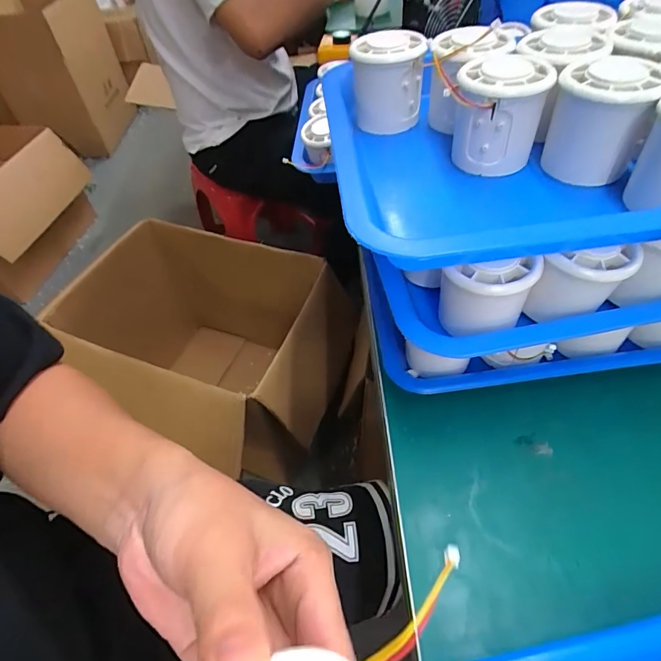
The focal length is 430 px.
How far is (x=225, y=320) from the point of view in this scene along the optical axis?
1.232 meters

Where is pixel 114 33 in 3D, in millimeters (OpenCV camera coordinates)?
(-1050, -1441, 2045)

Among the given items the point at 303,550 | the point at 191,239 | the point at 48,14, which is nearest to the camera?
the point at 303,550

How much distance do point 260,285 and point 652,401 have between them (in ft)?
2.837

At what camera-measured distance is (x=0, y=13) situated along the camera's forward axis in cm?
161.9

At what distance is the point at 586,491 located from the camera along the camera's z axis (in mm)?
281

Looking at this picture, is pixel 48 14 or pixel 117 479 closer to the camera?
pixel 117 479

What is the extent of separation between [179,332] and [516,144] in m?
1.213

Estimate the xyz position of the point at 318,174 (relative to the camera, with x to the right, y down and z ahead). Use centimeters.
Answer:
(-1.4, -18.2, 49.4)

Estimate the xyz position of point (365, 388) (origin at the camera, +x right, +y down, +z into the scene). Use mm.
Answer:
(57, 94, 692)

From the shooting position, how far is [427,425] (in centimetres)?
31.3

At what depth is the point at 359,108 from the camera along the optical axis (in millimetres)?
339

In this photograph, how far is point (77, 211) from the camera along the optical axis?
63.38 inches

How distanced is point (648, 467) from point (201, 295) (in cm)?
107.8

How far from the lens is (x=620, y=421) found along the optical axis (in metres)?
0.308

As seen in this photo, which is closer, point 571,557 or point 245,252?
point 571,557

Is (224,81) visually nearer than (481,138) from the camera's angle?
No

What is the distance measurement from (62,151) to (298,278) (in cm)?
112.4

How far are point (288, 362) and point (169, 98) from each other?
1144mm

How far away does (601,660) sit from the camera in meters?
0.207

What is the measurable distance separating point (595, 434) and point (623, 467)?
0.083ft

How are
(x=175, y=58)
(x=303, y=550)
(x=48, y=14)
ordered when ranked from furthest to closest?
(x=48, y=14), (x=175, y=58), (x=303, y=550)

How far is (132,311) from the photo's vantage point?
4.179 ft
